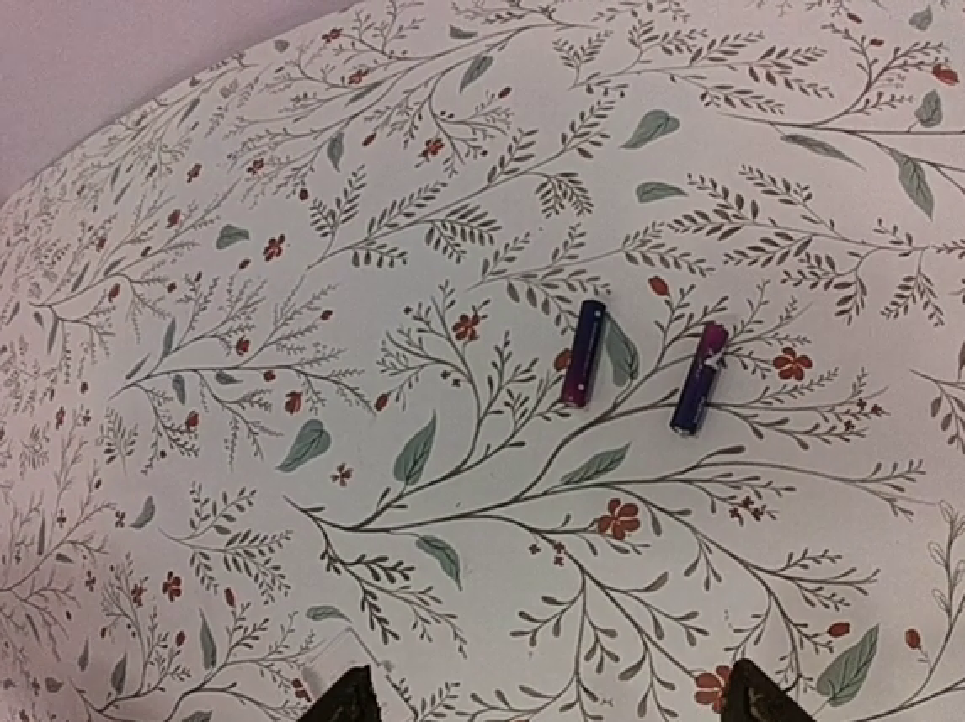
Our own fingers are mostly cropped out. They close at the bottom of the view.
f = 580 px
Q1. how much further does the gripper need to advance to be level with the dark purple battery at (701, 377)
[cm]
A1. 13.0 cm

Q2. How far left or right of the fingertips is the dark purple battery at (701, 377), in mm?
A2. Right by 59 mm

